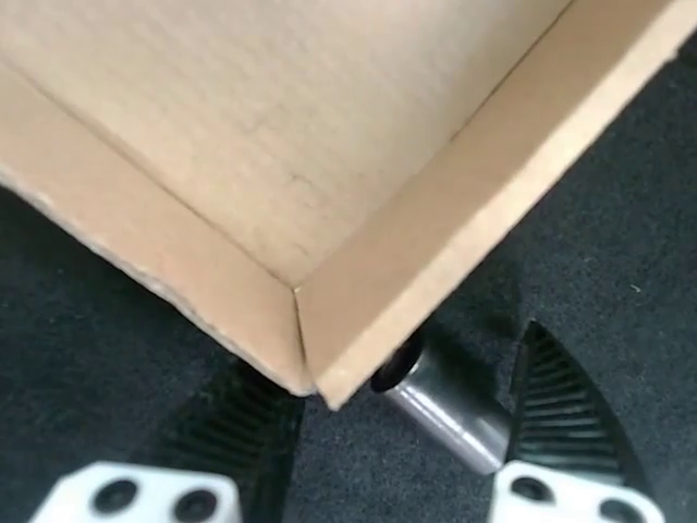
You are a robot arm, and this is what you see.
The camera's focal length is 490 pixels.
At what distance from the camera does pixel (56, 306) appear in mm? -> It's 121 millimetres away.
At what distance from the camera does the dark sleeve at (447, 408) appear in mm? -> It's 113 millimetres away.
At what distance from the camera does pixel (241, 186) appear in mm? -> It's 116 millimetres away.
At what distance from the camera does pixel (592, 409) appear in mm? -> It's 92 millimetres away.
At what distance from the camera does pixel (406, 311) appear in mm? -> It's 84 millimetres away.
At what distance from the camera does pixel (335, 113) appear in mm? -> It's 115 millimetres away.
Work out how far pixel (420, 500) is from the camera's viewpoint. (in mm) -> It's roughly 140 millimetres from the lens.
